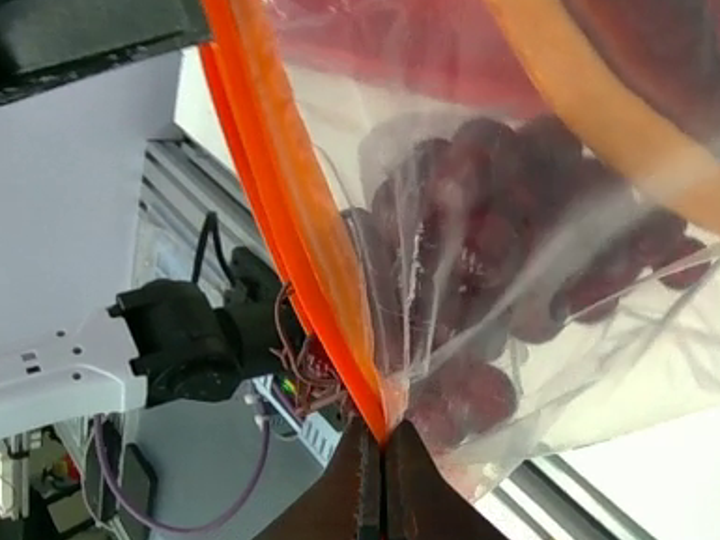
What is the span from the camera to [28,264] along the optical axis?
0.798m

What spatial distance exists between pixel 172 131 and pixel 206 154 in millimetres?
88

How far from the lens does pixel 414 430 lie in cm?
13.0

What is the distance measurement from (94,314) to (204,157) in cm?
26.9

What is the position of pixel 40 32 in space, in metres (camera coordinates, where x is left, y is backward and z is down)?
(0.082, -0.196, -0.061)

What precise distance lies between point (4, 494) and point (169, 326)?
43.77 inches

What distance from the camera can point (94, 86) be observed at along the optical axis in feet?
2.467

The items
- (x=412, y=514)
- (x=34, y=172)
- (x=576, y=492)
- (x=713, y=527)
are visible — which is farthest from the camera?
(x=34, y=172)

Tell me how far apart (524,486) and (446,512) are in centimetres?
38.6

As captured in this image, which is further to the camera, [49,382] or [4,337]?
[4,337]

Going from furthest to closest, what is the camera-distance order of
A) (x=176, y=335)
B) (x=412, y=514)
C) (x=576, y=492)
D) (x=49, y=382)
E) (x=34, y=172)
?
(x=34, y=172)
(x=176, y=335)
(x=49, y=382)
(x=576, y=492)
(x=412, y=514)

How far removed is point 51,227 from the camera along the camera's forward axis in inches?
31.30

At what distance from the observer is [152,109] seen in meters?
0.799

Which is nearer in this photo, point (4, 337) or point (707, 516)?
point (707, 516)

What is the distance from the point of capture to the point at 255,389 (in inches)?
27.19

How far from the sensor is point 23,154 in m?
0.738

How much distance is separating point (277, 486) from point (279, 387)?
100 mm

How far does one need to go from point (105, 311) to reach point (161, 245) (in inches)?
11.47

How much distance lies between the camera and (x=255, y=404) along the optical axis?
2.264ft

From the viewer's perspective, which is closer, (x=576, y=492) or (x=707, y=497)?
(x=707, y=497)

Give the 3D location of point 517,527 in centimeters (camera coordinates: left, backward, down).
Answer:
(-10.2, -45.8, 16.7)

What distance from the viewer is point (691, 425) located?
1.182ft

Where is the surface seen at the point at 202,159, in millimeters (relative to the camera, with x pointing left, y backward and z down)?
(156, -750, -109)
